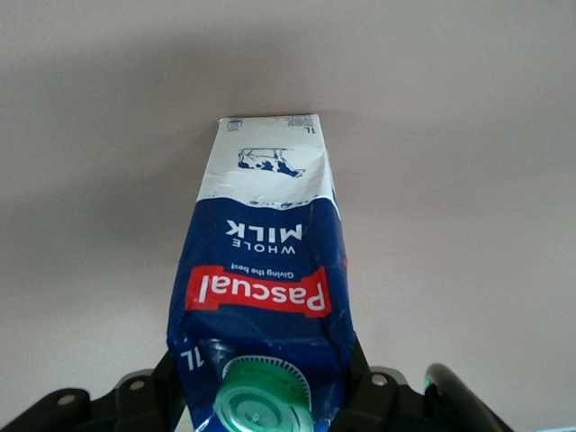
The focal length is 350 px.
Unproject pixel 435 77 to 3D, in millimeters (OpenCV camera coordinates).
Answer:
(108, -104, 257)

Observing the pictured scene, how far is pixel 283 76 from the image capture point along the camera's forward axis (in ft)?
0.822

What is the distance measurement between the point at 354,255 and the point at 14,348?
0.409 meters

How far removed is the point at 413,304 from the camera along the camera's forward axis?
1.308 feet

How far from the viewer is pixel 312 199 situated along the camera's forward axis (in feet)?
0.534

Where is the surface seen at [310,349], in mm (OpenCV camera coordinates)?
(7, 43, 112)

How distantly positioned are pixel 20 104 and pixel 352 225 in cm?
28.2

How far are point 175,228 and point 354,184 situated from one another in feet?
0.549

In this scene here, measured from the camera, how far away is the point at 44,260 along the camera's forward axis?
334 millimetres

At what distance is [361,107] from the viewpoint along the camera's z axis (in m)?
0.266

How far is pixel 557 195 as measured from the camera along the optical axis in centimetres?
32.4

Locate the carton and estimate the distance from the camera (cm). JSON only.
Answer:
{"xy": [262, 288], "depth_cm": 12.5}

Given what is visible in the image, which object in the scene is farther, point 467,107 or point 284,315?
point 467,107

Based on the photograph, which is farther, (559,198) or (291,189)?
(559,198)

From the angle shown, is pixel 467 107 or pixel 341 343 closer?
pixel 341 343

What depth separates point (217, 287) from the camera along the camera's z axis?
12.3cm

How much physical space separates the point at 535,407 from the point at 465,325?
28.6cm

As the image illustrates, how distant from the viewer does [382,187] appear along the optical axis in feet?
1.011
